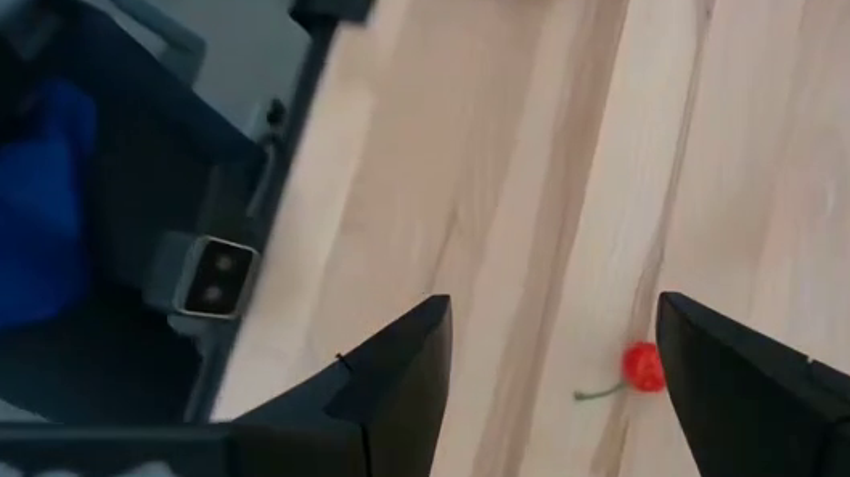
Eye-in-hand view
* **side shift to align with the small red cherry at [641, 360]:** 55 millimetres right
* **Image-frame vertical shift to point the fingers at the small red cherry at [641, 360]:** Down
